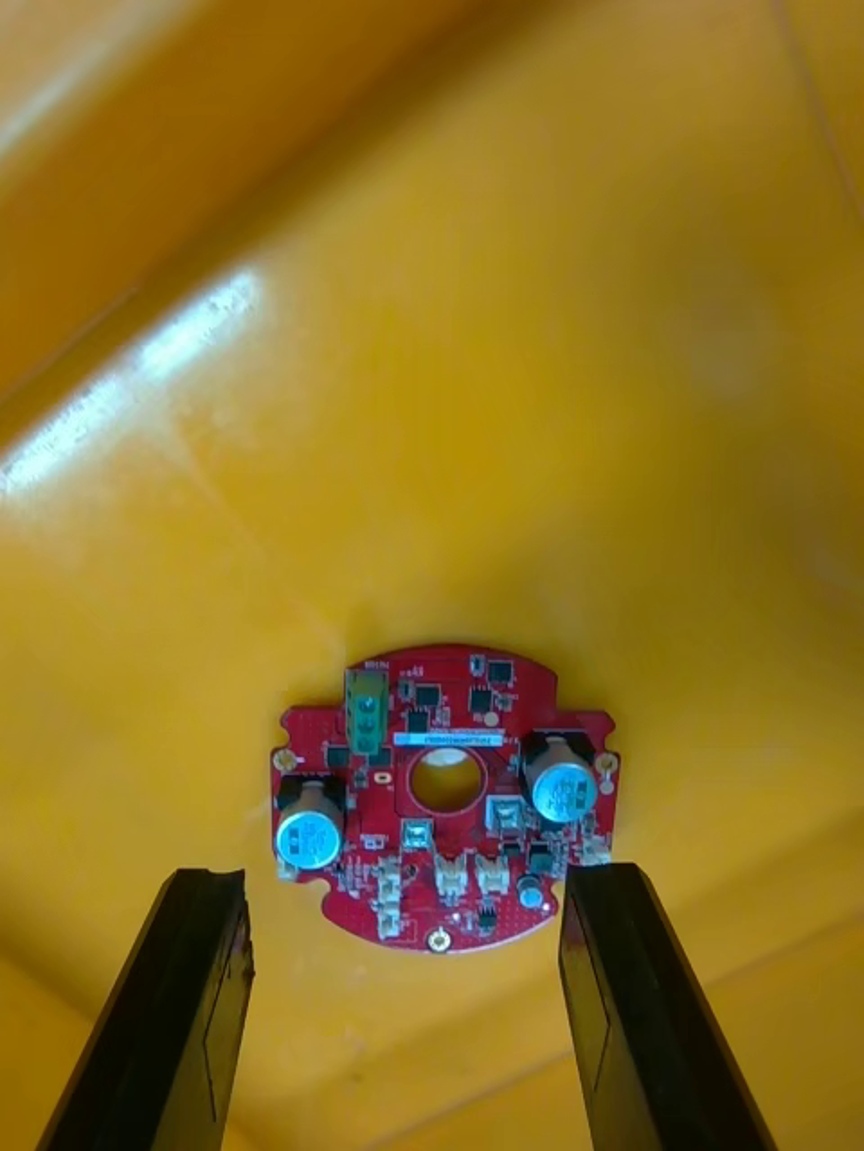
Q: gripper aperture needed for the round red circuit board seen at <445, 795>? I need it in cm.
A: ~9.1 centimeters
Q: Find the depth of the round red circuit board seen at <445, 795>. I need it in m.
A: ~0.189 meters
